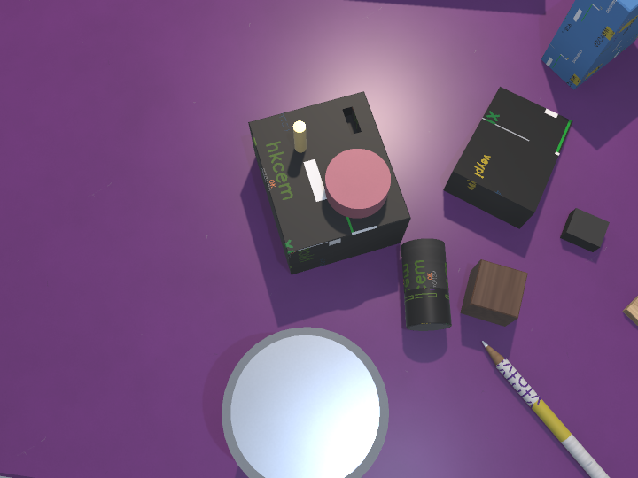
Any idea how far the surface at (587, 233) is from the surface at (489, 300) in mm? 83 mm
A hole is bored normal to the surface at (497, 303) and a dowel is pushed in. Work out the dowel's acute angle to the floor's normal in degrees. 0 deg
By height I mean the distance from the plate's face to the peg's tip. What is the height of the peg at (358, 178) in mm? 15 mm
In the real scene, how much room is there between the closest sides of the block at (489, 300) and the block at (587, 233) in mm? 43 mm
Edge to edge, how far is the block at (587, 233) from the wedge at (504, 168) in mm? 23 mm
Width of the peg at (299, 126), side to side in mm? 7 mm
